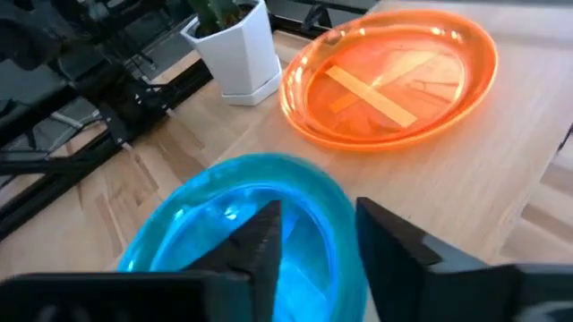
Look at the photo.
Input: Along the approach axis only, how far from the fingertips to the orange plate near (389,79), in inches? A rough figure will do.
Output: 6 in.
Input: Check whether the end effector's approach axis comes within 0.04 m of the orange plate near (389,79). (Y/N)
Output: N.
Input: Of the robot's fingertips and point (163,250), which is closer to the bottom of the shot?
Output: Point (163,250).
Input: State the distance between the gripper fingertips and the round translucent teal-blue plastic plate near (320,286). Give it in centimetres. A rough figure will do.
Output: 6 cm.
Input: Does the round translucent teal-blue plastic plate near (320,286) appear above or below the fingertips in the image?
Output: Below.
